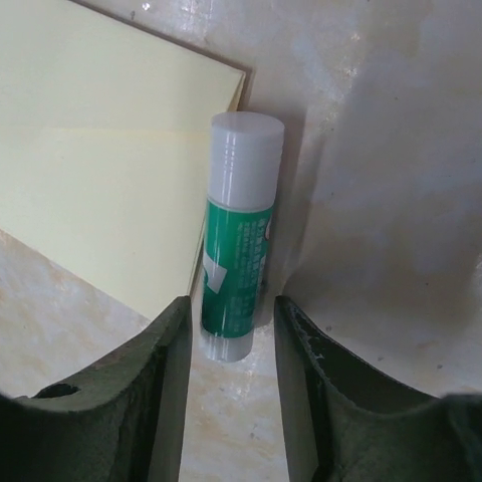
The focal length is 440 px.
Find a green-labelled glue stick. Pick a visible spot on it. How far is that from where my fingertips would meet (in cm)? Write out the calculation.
Where the fingertips would meet: pixel (234, 304), depth ≈ 14.9 cm
Green-labelled glue stick: pixel (247, 135), depth ≈ 10.9 cm
Forward = object depth - fingertip depth = 10.9 - 14.9 = -4.0 cm
Right of the fingertips ≈ 0.4 cm
Down from the fingertips ≈ -4.8 cm
Total distance = sqrt(forward^2 + right^2 + down^2) = sqrt((-4.0)^2 + 0.4^2 + (-4.8)^2) = 6.3 cm
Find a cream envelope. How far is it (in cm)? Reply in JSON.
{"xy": [28, 104], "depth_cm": 15.8}
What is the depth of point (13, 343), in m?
0.256
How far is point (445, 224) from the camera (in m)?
0.115
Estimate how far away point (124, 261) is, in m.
0.177
